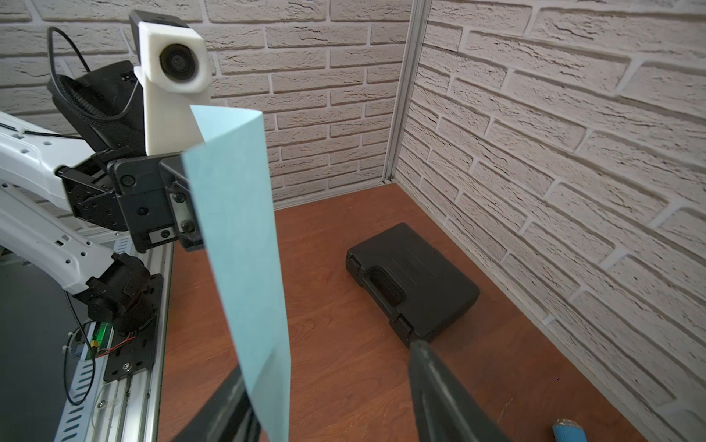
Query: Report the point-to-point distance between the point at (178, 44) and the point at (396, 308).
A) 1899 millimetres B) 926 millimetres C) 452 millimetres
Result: C
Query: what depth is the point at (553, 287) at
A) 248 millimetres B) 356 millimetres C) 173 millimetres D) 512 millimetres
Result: D
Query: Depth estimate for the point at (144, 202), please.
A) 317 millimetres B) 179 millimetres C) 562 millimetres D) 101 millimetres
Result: B
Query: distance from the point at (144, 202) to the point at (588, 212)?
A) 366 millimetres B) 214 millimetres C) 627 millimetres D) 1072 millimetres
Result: C
